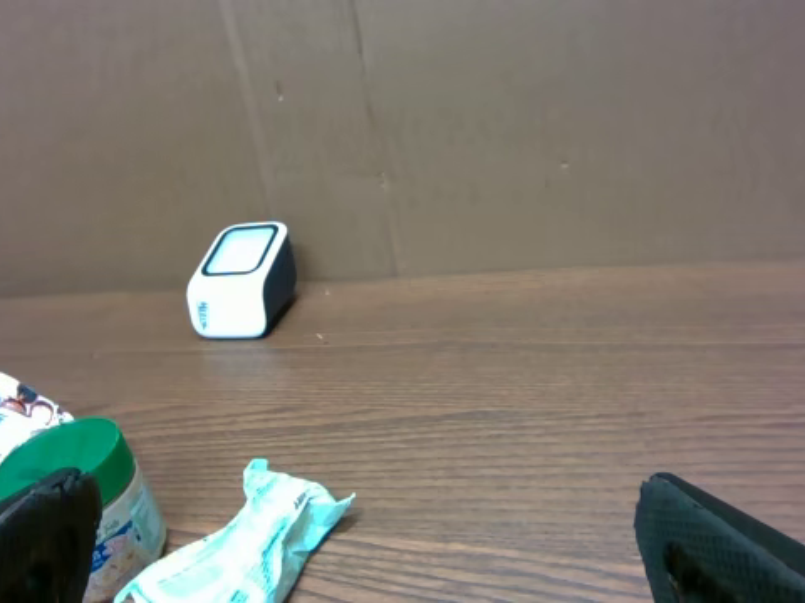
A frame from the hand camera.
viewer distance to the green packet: 276 millimeters
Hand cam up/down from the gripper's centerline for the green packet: down
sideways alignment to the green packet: left by 72 millimeters
